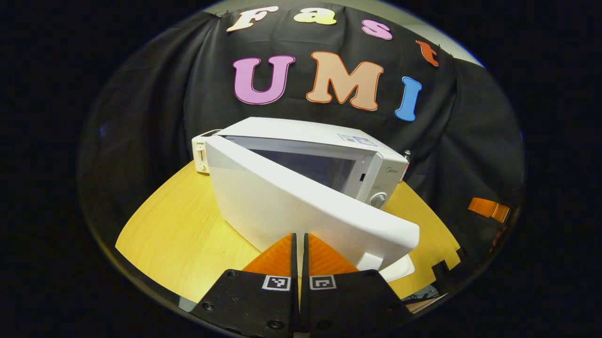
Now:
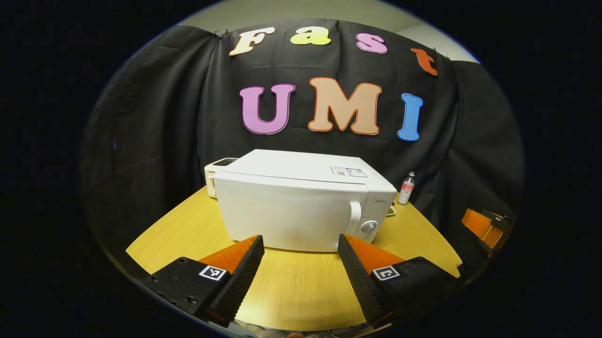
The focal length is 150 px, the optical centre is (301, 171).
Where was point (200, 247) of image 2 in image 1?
[190, 231]
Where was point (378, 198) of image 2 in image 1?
[391, 167]
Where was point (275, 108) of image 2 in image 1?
[271, 78]
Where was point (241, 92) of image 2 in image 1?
[236, 63]
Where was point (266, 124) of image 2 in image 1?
[260, 94]
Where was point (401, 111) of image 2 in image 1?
[401, 92]
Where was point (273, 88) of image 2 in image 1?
[270, 59]
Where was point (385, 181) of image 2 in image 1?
[395, 152]
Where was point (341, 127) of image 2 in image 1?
[340, 100]
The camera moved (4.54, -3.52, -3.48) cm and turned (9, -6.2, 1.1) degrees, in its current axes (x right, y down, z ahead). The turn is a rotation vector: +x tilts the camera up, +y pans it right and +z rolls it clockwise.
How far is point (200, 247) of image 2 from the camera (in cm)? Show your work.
In image 1: (190, 231)
Lens distortion: too large to triangulate
Depth by eye ≈ 31.2 cm
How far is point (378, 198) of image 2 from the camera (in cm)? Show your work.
In image 1: (391, 167)
Lens distortion: too large to triangulate
Depth by eye ≈ 27.0 cm
